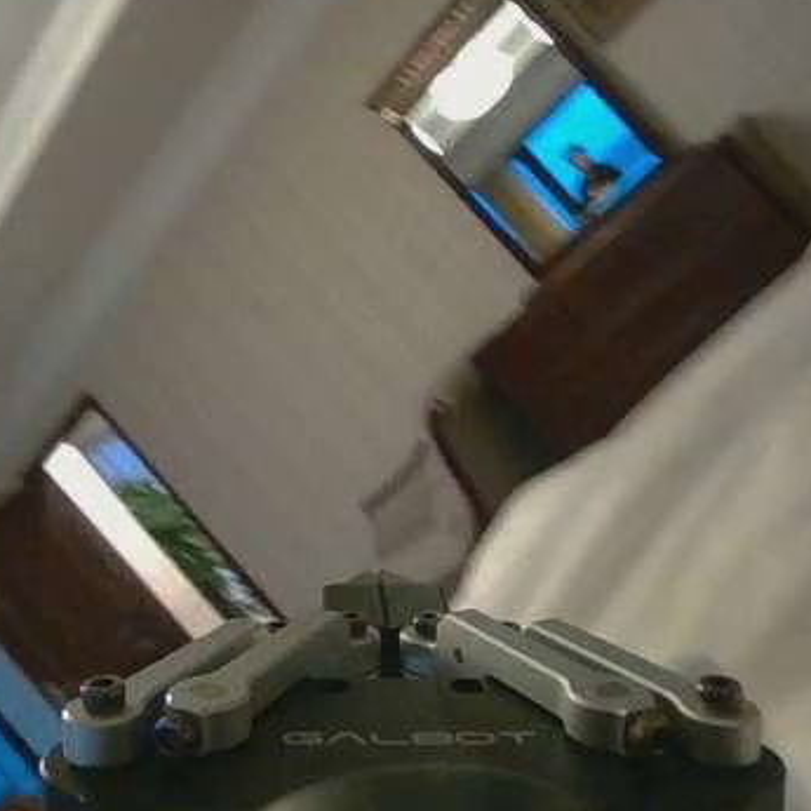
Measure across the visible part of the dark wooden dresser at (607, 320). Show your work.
Real size ≈ 111.9 cm
Endpoints: (512, 408), (765, 176)
Apparent size = √((765 − 512)² + (408 − 176)²) = 343 px
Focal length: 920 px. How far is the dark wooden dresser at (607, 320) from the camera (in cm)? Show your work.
Distance = focal length × real size / apparent size = 920 × 111.9 / 343 = 300.1 cm
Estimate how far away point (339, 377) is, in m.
4.174
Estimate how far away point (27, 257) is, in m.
3.989
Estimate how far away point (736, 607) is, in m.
0.447
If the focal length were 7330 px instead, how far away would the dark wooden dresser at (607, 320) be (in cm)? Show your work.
Distance = focal length × real size / apparent size = 7330 × 111.9 / 343 = 2391.3 cm
